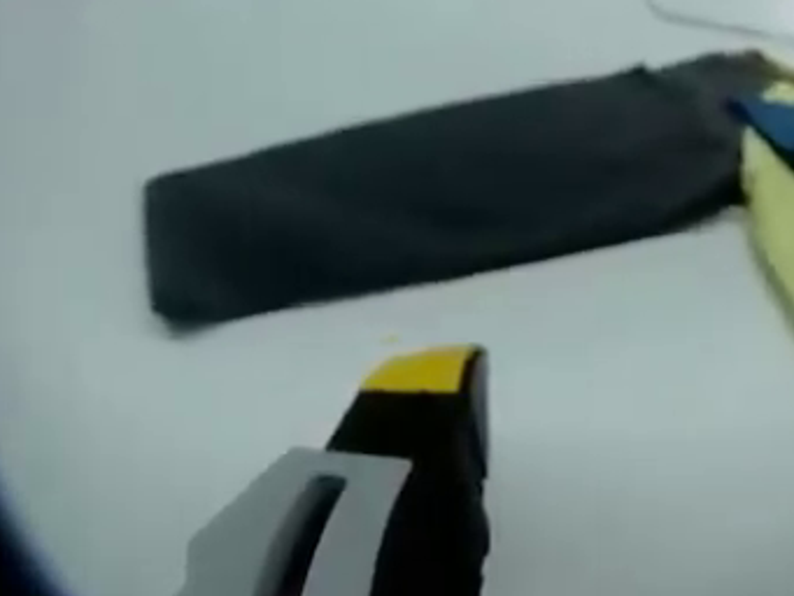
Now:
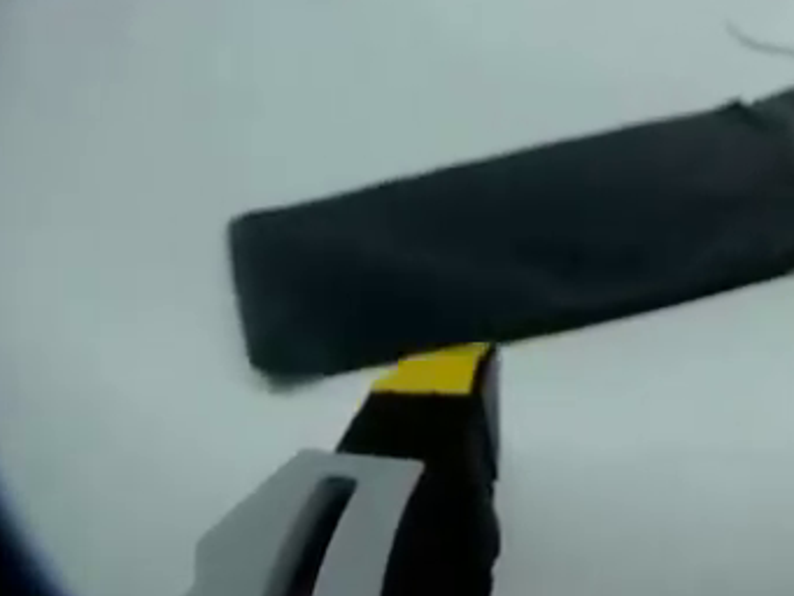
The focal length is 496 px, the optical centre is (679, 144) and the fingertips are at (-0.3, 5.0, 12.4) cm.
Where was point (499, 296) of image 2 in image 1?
[391, 249]
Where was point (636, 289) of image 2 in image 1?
[522, 243]
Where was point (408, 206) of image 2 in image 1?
[315, 165]
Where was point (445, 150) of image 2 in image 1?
[354, 112]
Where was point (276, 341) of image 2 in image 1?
[180, 291]
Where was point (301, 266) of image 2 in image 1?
[211, 223]
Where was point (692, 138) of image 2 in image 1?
[596, 102]
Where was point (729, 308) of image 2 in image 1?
[613, 263]
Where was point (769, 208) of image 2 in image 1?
[660, 169]
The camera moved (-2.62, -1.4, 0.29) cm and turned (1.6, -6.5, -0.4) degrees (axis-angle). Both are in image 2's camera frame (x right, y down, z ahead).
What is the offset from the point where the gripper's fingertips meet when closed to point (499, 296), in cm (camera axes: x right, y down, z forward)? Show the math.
Same point in image 1: (391, 249)
Lens distortion: large, but it has little effect on this depth
Without the rotation = (391, 249) rotated by (-1.6, 6.5, 0.4) degrees = (460, 255)
Shift in y = 255 - 296 = -41 px
Pixels from centre = 255 - 144 = 111 px
Depth = (focal length * move down - pixels from centre * move ahead) / shift = (496 * (-1.4) - 111 * 0.29) / (-41) = (-694.4 - 32.19) / (-41) = -726.59 / (-41) = 17.7 cm
Right of the camera ~ -7.0 cm
Down from the camera ~ 5.9 cm
Offset = (right, down, depth) - fingertips = (-7.0, 5.9, 17.7) - (-0.3, 5.0, 12.4) = (-6.7, 0.9, 5.3) cm
Between the fingers? no
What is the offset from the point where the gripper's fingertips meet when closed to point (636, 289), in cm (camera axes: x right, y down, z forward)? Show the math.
Same point in image 1: (522, 243)
Lens distortion: too large to triangulate
Depth by eye ~ 19.8 cm
Right of the camera ~ -1.7 cm
Down from the camera ~ 6.0 cm
Offset = (right, down, depth) - fingertips = (-1.7, 6.0, 19.8) - (-0.3, 5.0, 12.4) = (-1.4, 1.0, 7.4) cm
Between the fingers? no
